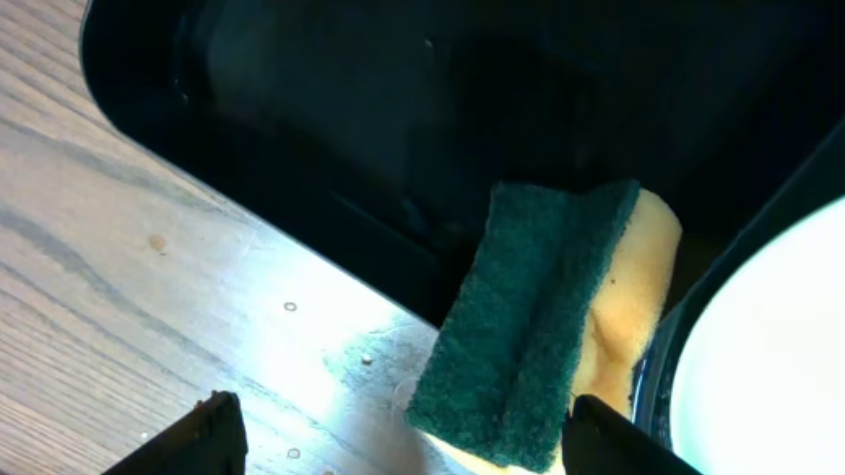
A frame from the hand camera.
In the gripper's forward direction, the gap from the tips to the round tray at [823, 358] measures 7.5 cm.
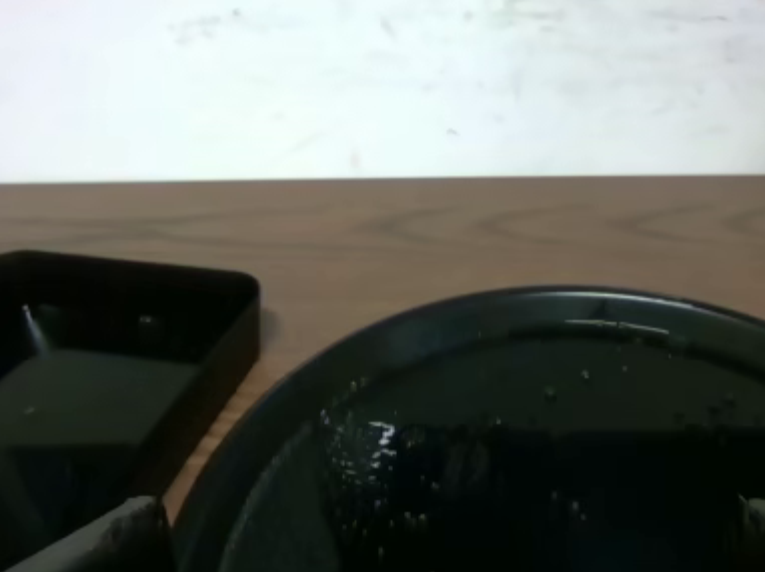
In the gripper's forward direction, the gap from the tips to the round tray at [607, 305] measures 28.7 cm.
